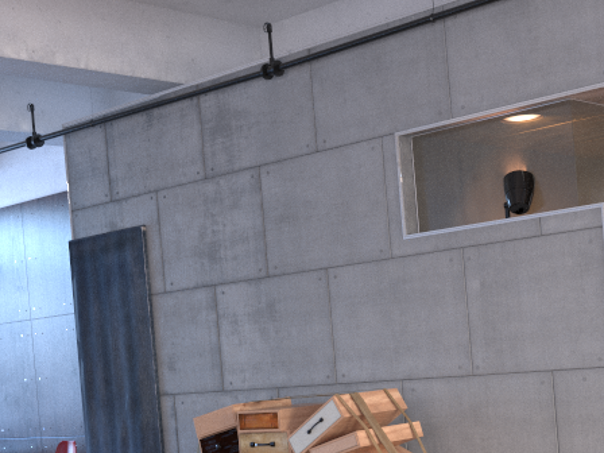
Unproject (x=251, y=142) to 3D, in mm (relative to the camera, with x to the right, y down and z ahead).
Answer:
(-315, -520, 7628)

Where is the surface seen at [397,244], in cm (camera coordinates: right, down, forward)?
(54, 10, 679)

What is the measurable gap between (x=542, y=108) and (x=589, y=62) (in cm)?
40

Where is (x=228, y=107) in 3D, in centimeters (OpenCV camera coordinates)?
(-47, -75, 778)

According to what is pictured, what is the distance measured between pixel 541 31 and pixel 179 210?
2.93 meters

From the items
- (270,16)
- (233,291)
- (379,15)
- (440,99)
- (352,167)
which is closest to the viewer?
(440,99)

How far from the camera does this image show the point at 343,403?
6058 millimetres

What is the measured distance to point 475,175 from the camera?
6.56m

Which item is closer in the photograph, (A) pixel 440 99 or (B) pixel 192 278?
(A) pixel 440 99

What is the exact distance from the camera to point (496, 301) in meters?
6.31

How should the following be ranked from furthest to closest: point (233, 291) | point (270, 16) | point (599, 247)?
point (270, 16)
point (233, 291)
point (599, 247)

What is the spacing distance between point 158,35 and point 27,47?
1076 millimetres

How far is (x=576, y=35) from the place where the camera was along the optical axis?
604cm

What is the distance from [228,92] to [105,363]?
220 centimetres

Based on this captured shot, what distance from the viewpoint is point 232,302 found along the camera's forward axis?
7721mm

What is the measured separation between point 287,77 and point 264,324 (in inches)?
59.9

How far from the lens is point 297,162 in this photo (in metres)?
7.35

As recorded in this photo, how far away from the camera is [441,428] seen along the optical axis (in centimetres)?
653

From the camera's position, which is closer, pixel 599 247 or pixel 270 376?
pixel 599 247

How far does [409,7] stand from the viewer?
26.7ft

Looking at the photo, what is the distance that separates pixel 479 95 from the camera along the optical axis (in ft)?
21.1

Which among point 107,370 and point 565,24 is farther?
point 107,370

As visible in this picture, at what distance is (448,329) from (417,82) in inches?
54.2
